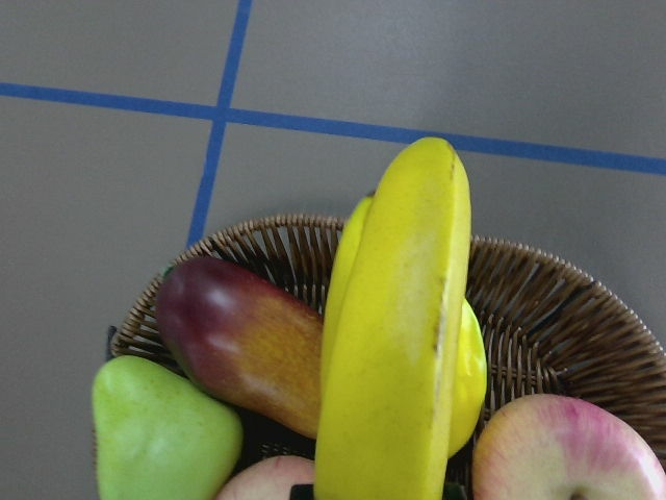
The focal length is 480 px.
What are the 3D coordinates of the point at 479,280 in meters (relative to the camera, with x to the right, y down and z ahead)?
(0.082, 0.018, 0.269)

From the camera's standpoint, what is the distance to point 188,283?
25.2 centimetres

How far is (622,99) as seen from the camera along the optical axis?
30.3 centimetres

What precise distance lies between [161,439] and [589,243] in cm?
26.4

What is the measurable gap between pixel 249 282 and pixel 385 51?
0.615ft

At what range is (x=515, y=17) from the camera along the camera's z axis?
0.320m

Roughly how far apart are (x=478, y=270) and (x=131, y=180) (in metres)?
0.242

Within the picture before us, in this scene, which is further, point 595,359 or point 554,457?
point 595,359

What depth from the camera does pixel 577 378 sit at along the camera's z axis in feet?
0.876

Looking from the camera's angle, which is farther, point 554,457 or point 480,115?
point 480,115

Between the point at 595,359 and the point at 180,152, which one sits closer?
the point at 595,359

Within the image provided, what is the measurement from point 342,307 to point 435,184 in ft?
0.175

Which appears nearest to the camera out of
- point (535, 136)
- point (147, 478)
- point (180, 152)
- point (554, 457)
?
point (554, 457)

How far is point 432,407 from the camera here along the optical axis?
13.7cm

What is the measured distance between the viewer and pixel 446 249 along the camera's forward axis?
15.4 centimetres

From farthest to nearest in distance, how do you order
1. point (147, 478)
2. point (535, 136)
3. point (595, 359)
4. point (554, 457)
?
point (535, 136) → point (595, 359) → point (147, 478) → point (554, 457)

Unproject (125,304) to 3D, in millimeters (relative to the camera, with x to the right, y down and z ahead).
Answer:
(-141, 38, 325)

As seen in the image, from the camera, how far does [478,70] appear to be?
318 millimetres

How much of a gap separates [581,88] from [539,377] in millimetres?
185

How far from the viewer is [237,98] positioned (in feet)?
1.107

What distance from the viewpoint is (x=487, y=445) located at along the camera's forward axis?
217 mm

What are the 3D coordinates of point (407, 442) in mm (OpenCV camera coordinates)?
(21, 54, 133)

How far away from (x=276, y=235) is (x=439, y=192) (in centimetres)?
13.4
